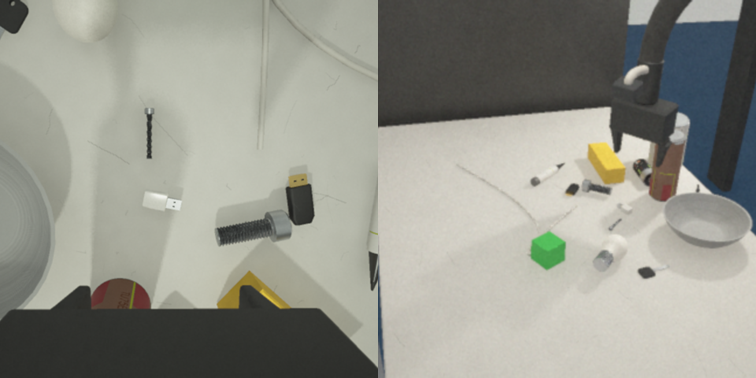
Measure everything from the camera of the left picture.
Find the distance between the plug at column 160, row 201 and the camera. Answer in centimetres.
23.2
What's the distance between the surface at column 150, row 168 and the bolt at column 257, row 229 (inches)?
3.8
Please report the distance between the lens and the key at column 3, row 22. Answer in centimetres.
20.8
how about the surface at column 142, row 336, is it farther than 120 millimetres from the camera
Nope.
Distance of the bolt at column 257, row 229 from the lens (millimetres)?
235
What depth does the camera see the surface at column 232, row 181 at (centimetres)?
24.7
